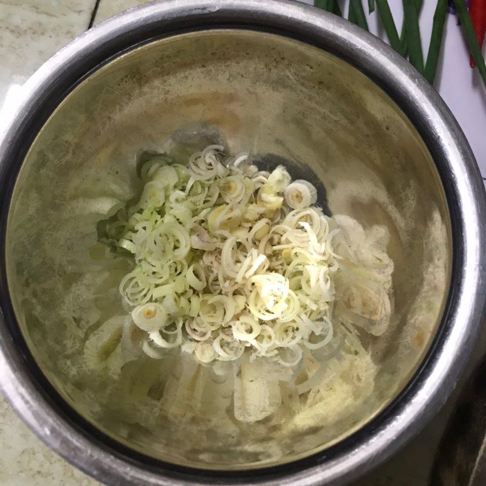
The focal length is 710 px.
The width of the lemongrass slice at (x=300, y=194) is 0.5in.
The depth of the lemongrass slice at (x=300, y=194) is 11.9in.
